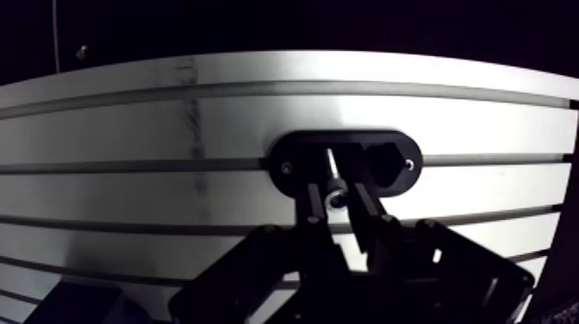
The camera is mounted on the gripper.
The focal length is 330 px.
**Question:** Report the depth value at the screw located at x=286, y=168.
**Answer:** Approx. 21.2cm.

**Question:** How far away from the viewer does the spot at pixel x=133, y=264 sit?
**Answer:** Approx. 24.6cm.

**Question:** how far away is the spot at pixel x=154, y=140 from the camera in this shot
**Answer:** Approx. 21.6cm.

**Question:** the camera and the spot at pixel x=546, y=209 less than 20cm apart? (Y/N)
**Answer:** N.

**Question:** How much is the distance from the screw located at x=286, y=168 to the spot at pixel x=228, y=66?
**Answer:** Approx. 7.5cm.

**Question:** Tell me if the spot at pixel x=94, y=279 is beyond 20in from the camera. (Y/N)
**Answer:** N.

